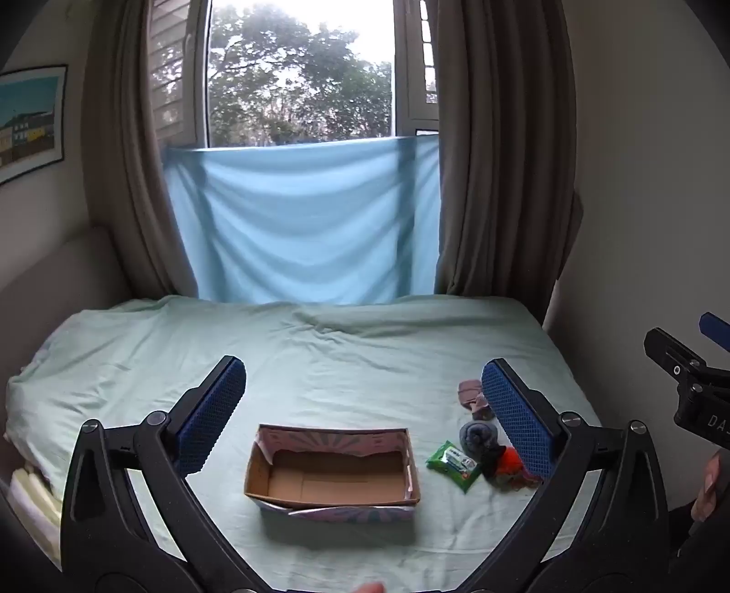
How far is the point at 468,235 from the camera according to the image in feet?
3.017

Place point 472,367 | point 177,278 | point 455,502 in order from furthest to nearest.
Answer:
point 177,278
point 472,367
point 455,502

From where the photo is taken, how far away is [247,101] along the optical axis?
960 mm

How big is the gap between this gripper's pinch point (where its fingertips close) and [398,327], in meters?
0.777

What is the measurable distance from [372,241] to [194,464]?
1.072 metres

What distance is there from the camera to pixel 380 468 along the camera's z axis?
19.56 inches

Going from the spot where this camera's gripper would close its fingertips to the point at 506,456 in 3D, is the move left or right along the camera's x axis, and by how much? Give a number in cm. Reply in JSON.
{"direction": "right", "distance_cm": 29.1}

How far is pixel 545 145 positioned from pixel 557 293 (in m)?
0.603

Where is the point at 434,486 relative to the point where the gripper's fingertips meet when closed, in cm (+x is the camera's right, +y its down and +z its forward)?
(14.1, 37.4, 31.8)

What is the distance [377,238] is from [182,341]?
84.8 centimetres

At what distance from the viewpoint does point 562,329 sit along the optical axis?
929 mm

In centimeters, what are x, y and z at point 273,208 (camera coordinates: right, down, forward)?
(-36.0, -30.0, 104.8)

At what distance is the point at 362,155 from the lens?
0.988 metres

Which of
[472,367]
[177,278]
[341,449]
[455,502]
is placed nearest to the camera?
[455,502]

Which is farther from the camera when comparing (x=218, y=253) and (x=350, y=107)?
(x=218, y=253)

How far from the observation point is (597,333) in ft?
2.339

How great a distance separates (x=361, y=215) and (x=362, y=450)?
2.713 feet

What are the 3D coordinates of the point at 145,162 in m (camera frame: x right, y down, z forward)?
(-0.898, -0.498, 0.813)

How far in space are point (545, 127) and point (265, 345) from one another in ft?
4.158

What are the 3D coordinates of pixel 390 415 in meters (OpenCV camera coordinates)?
(0.063, 0.315, 0.622)

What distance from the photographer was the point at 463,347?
0.820 m

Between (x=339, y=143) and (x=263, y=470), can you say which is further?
(x=339, y=143)

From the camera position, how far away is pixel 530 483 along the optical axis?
404mm

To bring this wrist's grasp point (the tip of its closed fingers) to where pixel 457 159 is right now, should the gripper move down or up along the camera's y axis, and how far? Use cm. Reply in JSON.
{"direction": "up", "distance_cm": 44.1}

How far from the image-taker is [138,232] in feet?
2.920

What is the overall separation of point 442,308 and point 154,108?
1.627 m

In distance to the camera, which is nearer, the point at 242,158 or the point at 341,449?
the point at 341,449
